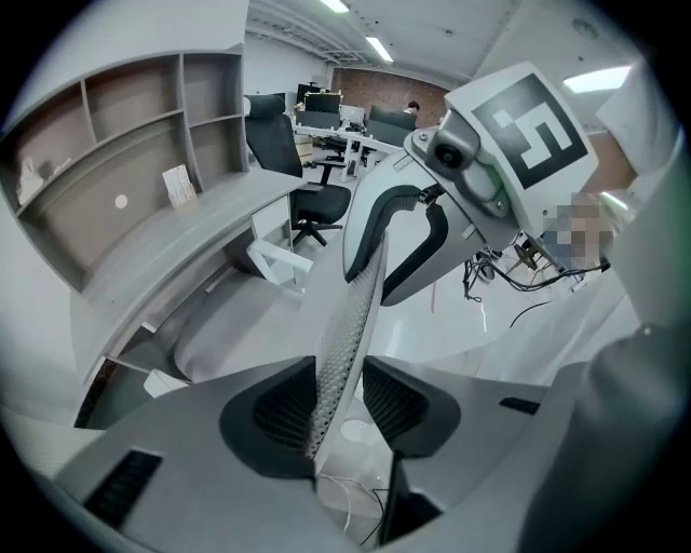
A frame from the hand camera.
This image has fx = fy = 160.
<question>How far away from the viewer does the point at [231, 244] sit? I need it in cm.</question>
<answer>70</answer>
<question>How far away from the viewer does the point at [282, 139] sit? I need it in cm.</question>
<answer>90</answer>
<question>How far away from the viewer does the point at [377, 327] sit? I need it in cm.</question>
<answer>103</answer>
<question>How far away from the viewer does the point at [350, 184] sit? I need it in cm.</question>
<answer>237</answer>
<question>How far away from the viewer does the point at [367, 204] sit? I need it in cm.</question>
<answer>12</answer>
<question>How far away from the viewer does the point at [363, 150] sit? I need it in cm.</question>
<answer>236</answer>
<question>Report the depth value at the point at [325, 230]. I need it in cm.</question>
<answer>154</answer>
